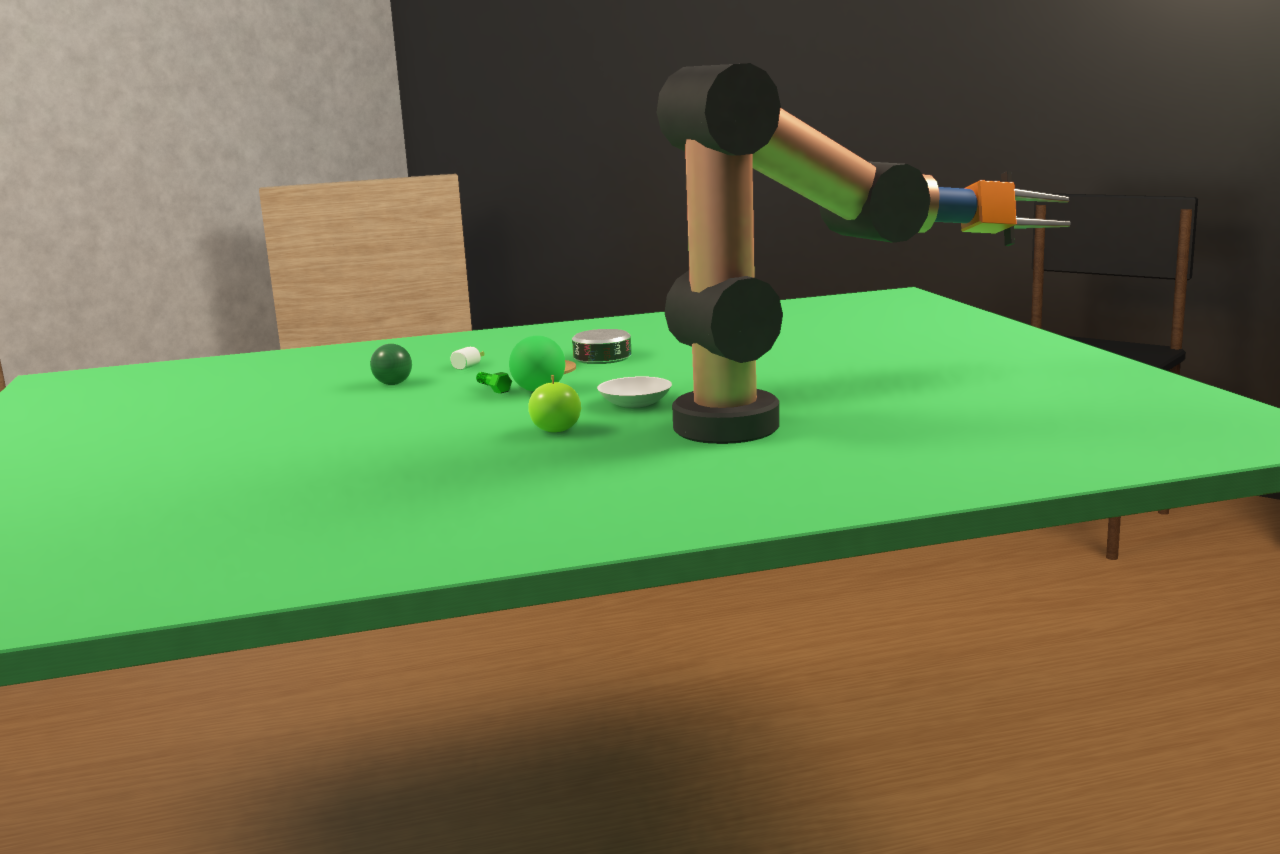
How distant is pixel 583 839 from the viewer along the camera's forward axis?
2023 mm

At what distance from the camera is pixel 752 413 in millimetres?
1322

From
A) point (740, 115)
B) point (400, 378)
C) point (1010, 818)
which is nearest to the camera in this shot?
point (740, 115)

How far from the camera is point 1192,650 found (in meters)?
2.546

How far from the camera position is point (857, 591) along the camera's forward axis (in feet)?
9.554

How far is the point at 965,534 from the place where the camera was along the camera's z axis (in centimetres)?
110.6

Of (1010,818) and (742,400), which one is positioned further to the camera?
(1010,818)

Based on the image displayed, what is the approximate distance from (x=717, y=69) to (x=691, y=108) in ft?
0.153

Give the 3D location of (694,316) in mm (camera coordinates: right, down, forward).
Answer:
(59, -120, 1311)

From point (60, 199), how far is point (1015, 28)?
325.9cm

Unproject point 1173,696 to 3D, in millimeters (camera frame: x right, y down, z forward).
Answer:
(1044, 528, 2370)

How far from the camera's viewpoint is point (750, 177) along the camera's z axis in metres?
1.291

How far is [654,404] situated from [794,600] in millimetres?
1491

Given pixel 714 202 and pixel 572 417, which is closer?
pixel 714 202

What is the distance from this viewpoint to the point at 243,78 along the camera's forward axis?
4.759m

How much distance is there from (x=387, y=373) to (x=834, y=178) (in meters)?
0.654

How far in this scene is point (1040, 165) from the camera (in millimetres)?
3557
